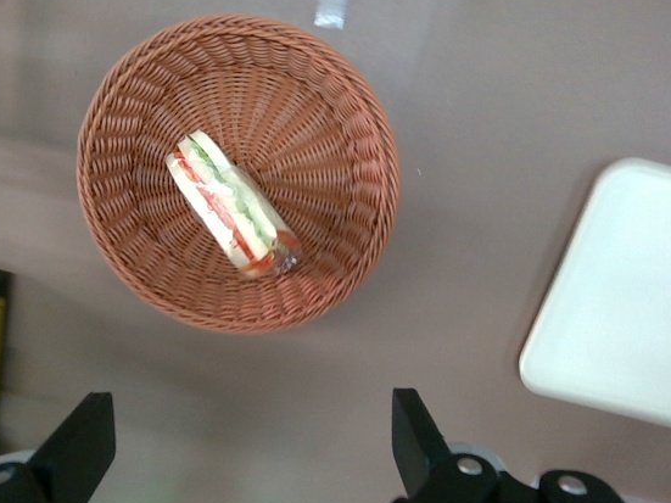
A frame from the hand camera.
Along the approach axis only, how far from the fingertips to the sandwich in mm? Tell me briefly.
Close to 222mm.
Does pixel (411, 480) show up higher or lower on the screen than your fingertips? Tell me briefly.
In the picture, pixel (411, 480) appears lower than the fingertips.
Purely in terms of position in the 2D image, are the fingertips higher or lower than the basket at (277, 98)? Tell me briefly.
In the 2D image, the fingertips appear lower than the basket at (277, 98).
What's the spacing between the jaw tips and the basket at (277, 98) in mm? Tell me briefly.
Something like 335mm.
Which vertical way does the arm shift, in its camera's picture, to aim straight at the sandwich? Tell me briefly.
Up, in its own frame.
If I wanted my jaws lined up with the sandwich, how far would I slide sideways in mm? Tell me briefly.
Maybe 16mm to the left.
